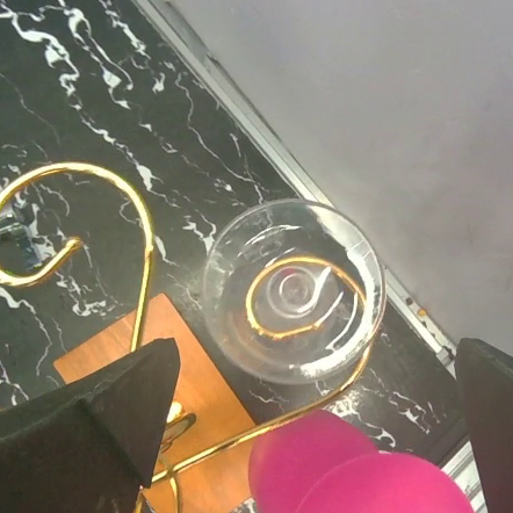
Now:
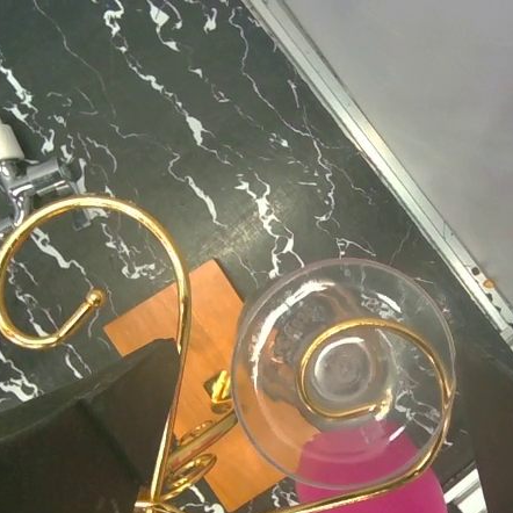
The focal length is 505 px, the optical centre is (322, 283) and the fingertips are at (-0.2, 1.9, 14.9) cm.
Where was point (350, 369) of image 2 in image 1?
[297, 290]
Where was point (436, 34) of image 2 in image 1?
[355, 78]
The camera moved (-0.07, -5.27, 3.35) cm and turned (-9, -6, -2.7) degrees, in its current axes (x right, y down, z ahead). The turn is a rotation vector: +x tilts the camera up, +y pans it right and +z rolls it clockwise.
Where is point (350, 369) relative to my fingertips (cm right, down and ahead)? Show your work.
In image 1: (297, 290)
Lens distortion: small
Without the rotation = (297, 290) rotated by (9, 6, 2.7) degrees = (352, 210)
Parallax in y = 210 - 369 = -159 px
Pixels from centre = 210 - 283 = -73 px
Depth = (focal length * move down - pixels from centre * move ahead) / parallax = (505 * (-5.27) - (-73) * 3.35) / (-159) = (-2661.35 - (-244.55)) / (-159) = -2416.8 / (-159) = 15.2 cm
Right of the camera = (x - centre x) * depth / focal length = (350 - 322) * 15.2 / 505 = 0.8 cm
Down from the camera = (y - centre y) * depth / focal length = (369 - 283) * 15.2 / 505 = 2.6 cm
Offset = (right, down, depth) - fingertips = (0.8, 2.6, 15.2) - (-0.2, 1.9, 14.9) = (1.0, 0.7, 0.3) cm
Between the fingers? yes
